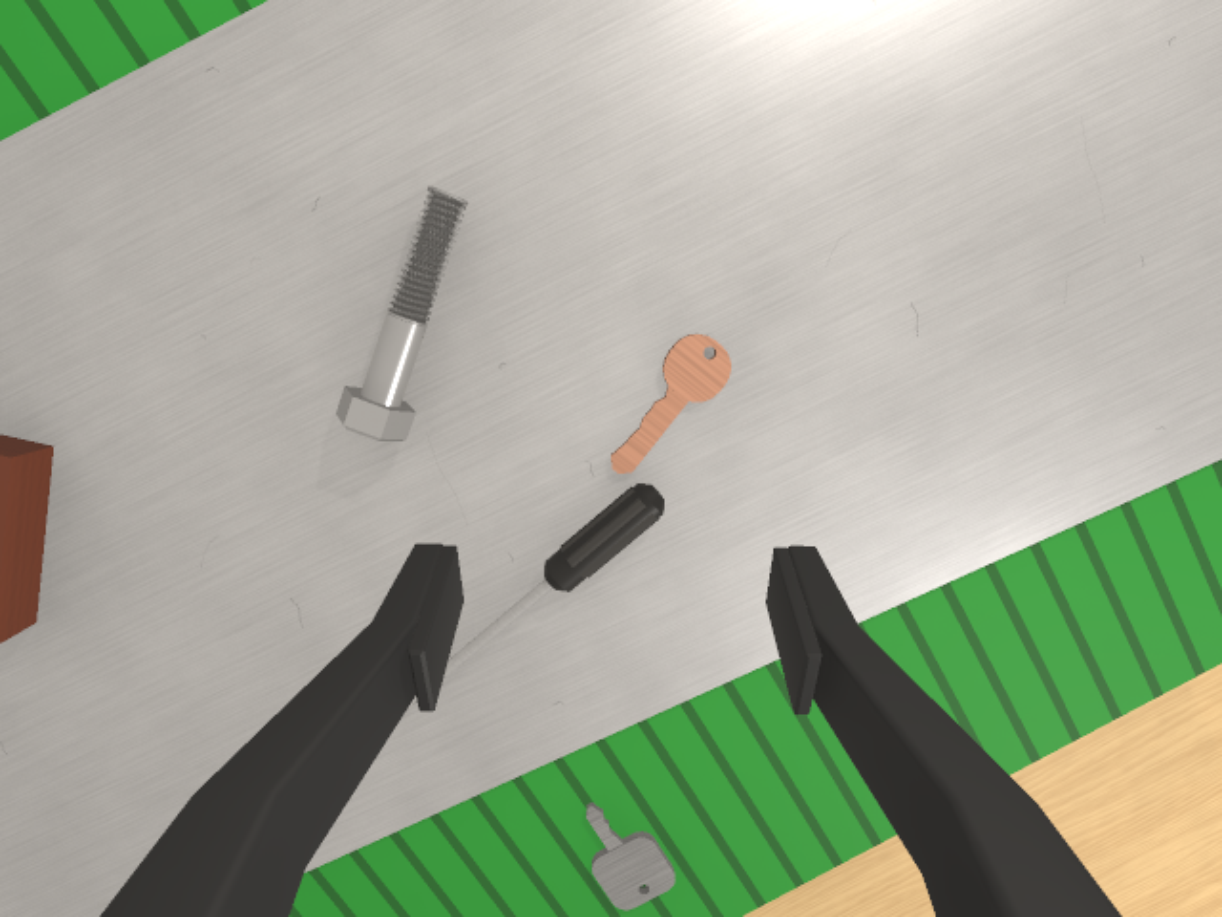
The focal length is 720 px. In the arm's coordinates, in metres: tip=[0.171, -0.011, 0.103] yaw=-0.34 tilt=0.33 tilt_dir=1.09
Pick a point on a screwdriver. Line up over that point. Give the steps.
Screwdriver: at (579, 558)
Spot straight below the gripper: (599, 451)
Error right in the picture ≈ -0.006 m
Error up in the picture ≈ -0.031 m
Picture right, in the arm's axes = (cos(yaw), sin(yaw)) = (cos(-0.34), sin(-0.34)) = (0.943, -0.333)
Picture up, in the arm's axes = (-sin(yaw), cos(yaw)) = (0.333, 0.943)
Move = error right × picture right + error up × picture up = -0.006 × (0.943, -0.333) + (-0.031) × (0.333, 0.943) = (-0.016, -0.027) m
Goal = tip + move = (0.171, -0.011) + (-0.016, -0.027) = (0.155, -0.038) m
Length of the move = √((-0.016)² + (-0.027)²) = 0.031 m
Lined up before the move (within 0.02 m)? 0.031 ≥ 0.02, so no
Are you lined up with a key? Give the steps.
Key: at (682, 388)
Spot straight below the gripper: (599, 451)
Error right in the picture ≈ 0.026 m
Error up in the picture ≈ 0.021 m
Picture right, in the arm's axes = (cos(yaw), sin(yaw)) = (cos(-0.34), sin(-0.34)) = (0.943, -0.333)
Picture up, in the arm's axes = (-sin(yaw), cos(yaw)) = (0.333, 0.943)
Move = error right × picture right + error up × picture up = 0.026 × (0.943, -0.333) + 0.021 × (0.333, 0.943) = (0.032, 0.011) m
Goal = tip + move = (0.171, -0.011) + (0.032, 0.011) = (0.203, 0.000) m
Length of the move = √(0.032² + 0.011²) = 0.034 m
Lined up (within 0.02 m)? 0.034 ≥ 0.02, so no
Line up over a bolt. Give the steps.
Bolt: at (403, 331)
Spot straight below the gripper: (599, 451)
Error right in the picture ≈ -0.055 m
Error up in the picture ≈ 0.038 m
Picture right, in the arm's axes = (cos(yaw), sin(yaw)) = (cos(-0.34), sin(-0.34)) = (0.943, -0.333)
Picture up, in the arm's axes = (-sin(yaw), cos(yaw)) = (0.333, 0.943)
Move = error right × picture right + error up × picture up = -0.055 × (0.943, -0.333) + 0.038 × (0.333, 0.943) = (-0.039, 0.054) m
Goal = tip + move = (0.171, -0.011) + (-0.039, 0.054) = (0.132, 0.043) m
Length of the move = √((-0.039)² + 0.054²) = 0.067 m
Lined up before the move (within 0.02 m)? 0.067 ≥ 0.02, so no
